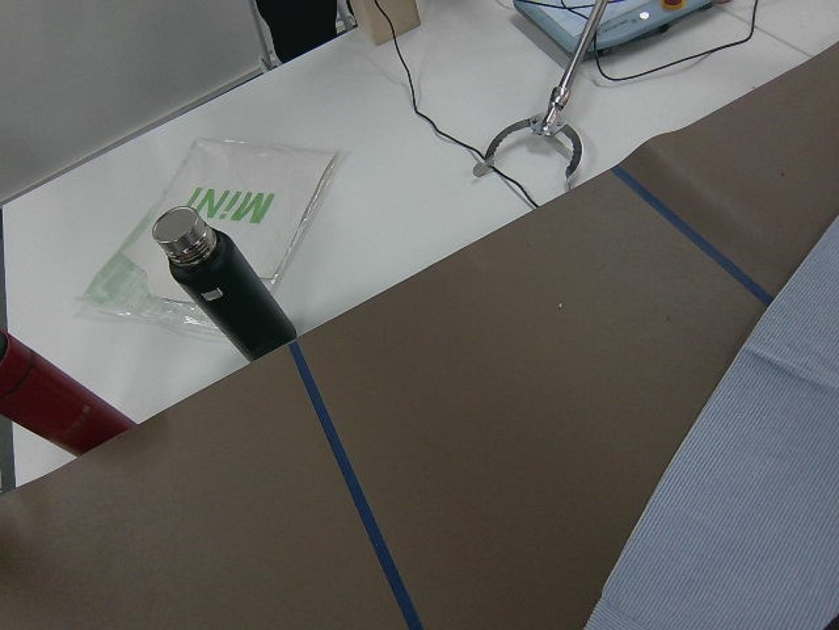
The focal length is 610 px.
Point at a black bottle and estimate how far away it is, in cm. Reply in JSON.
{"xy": [224, 282], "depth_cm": 62.0}
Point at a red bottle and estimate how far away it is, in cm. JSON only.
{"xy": [54, 408], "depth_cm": 60.4}
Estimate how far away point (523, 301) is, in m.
0.604
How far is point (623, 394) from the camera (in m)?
0.527
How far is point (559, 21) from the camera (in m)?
0.974
